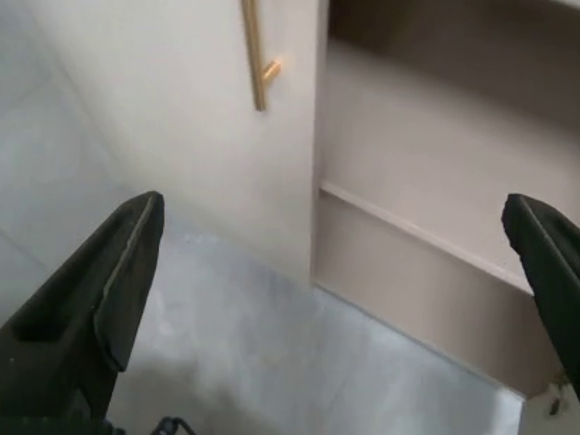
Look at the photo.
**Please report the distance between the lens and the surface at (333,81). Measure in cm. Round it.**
Approximately 63 cm

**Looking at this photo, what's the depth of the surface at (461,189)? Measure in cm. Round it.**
Approximately 55 cm

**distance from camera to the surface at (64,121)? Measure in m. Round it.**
Approximately 0.73 m

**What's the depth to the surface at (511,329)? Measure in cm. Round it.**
Approximately 75 cm

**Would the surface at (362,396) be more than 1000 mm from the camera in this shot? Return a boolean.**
False

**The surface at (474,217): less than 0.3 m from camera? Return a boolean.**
False

